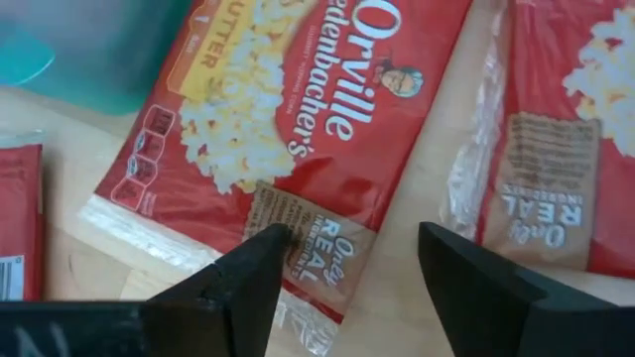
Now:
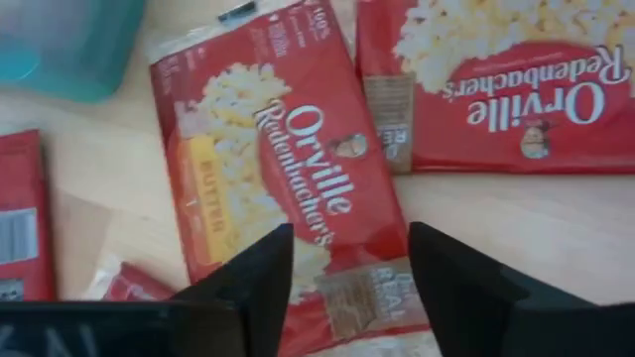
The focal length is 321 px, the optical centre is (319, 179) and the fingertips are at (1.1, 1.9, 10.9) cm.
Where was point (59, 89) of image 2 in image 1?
[71, 96]
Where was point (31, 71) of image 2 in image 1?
[39, 73]
